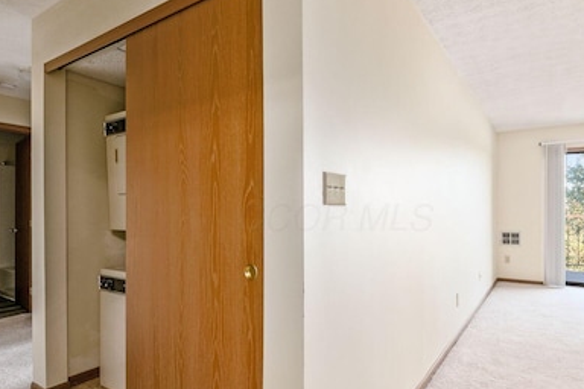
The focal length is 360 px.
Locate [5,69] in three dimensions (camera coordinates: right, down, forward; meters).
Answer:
(-2.43, -1.06, 3.55)

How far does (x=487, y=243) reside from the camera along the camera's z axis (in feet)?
15.0

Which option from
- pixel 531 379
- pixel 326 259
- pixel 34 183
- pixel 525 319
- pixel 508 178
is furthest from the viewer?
pixel 508 178

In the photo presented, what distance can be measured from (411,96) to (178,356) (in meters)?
1.88

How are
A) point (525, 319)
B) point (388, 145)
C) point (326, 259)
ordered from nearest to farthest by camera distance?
point (326, 259)
point (388, 145)
point (525, 319)

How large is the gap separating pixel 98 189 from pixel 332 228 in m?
2.13

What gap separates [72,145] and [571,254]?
6.44 meters

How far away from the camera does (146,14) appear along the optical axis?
1859mm

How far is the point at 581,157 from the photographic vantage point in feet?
16.3

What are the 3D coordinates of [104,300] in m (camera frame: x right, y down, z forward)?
(-1.21, 0.72, 2.52)

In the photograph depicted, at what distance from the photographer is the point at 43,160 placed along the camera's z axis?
2.55 meters

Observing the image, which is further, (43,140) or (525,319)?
(525,319)

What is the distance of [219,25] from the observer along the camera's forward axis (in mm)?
1544

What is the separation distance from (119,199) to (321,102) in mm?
1957

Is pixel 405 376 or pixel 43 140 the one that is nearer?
pixel 405 376

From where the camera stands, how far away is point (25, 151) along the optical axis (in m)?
5.00

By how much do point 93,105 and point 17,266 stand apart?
11.2 feet

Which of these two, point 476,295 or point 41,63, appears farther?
point 476,295

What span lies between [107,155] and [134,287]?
1.32m

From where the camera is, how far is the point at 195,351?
1.57 m

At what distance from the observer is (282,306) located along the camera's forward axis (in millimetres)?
1248

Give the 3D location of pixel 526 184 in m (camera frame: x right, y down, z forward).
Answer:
(3.71, -0.15, 5.19)

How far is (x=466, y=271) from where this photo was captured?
3.38 metres
